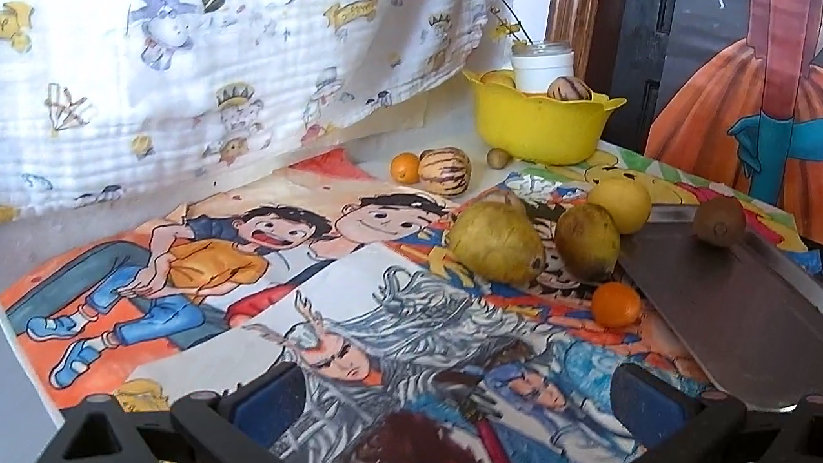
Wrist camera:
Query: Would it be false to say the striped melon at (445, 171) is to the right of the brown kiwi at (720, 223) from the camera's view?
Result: Yes.
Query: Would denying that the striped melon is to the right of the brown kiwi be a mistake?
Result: No.
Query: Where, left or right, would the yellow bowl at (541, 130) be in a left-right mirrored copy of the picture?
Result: Left.
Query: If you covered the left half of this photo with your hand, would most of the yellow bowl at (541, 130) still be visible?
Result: Yes.
